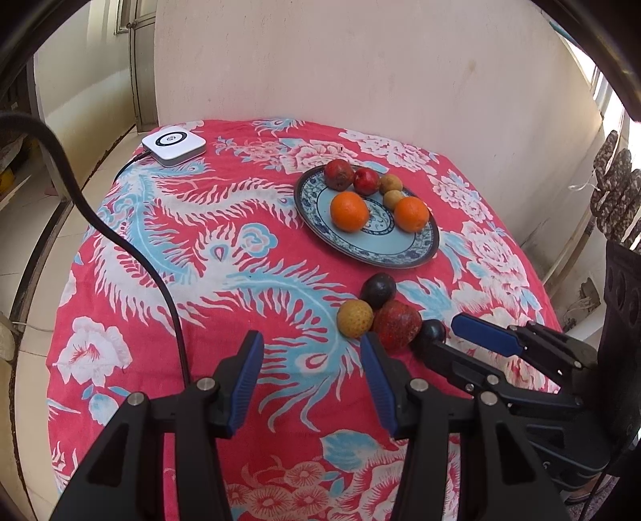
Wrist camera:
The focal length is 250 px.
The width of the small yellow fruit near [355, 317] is 0.023 m.
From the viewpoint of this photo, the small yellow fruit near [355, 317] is 0.144 m away.
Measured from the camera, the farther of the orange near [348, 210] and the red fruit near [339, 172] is the red fruit.
